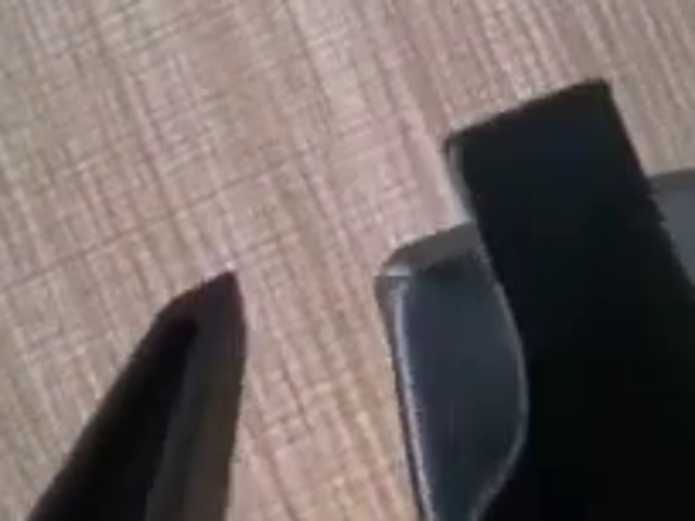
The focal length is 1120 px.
Measured from the camera, the spot at pixel 22,151 is 19.2 cm away.
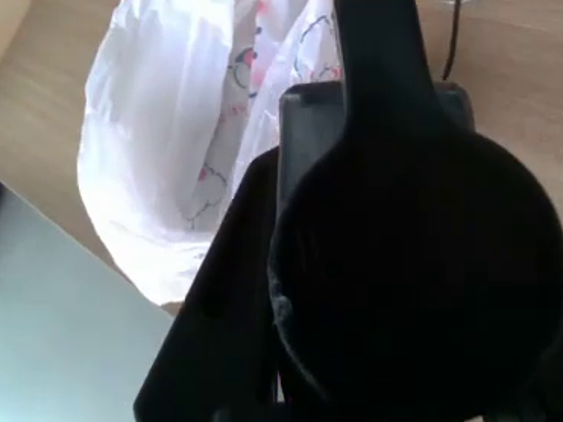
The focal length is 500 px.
Measured from the camera, the spot at pixel 225,85 is 49.7 cm away.
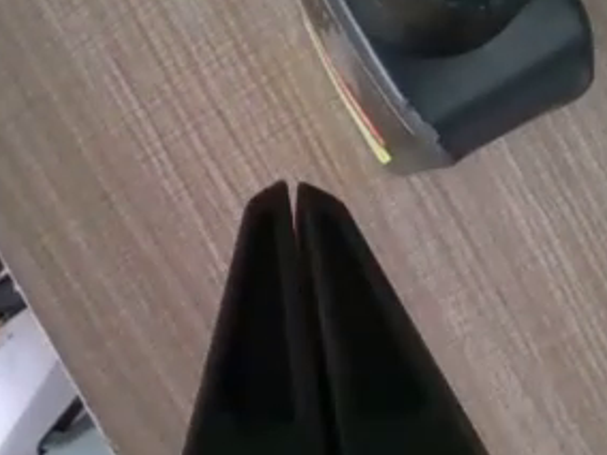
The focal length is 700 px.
Measured from the camera, the spot at pixel 571,142 is 22.3 cm away.
